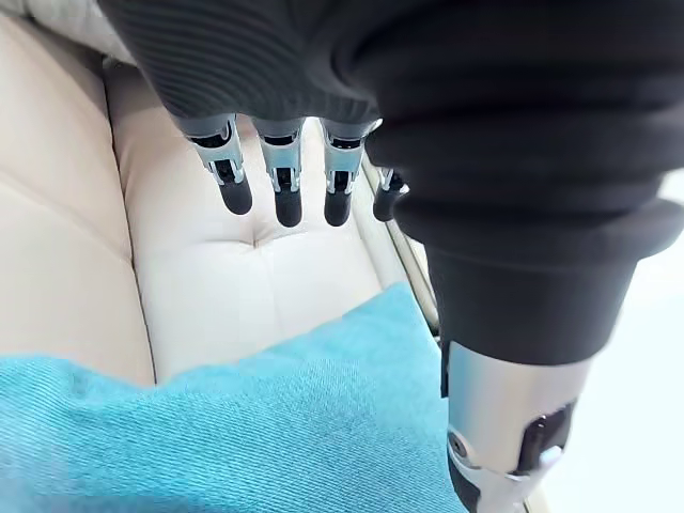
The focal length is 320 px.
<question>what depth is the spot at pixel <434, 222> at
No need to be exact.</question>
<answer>6 cm</answer>
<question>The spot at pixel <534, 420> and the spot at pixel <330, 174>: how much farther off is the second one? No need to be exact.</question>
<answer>10 cm</answer>
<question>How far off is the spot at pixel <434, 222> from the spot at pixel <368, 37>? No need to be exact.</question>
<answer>3 cm</answer>
